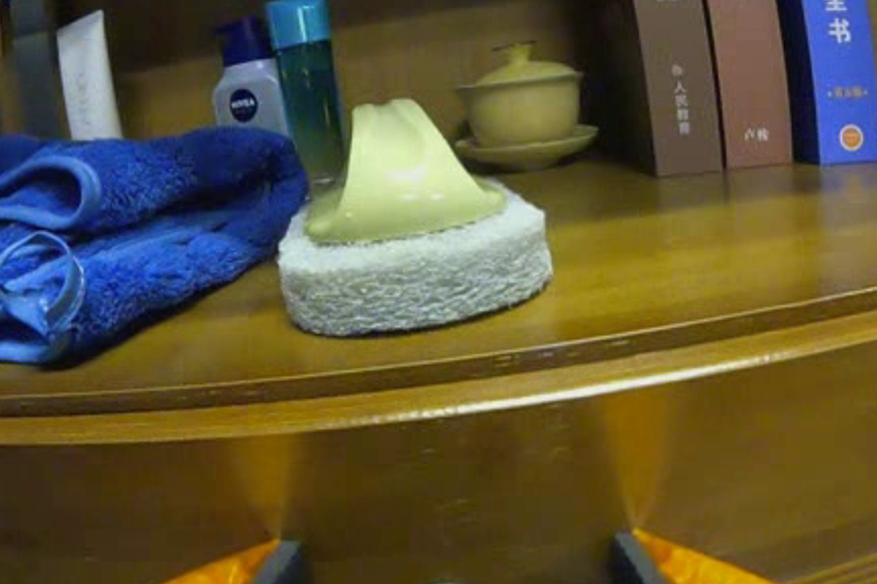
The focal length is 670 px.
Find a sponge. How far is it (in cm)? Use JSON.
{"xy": [448, 275], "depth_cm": 15.3}
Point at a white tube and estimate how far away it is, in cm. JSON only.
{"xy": [78, 41], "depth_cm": 36.2}
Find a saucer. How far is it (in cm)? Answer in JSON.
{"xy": [538, 153], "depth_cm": 37.1}
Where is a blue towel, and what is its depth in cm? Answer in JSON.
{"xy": [41, 239], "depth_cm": 16.7}
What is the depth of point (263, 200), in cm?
28.2
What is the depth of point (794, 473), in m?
0.125
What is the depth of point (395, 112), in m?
0.180
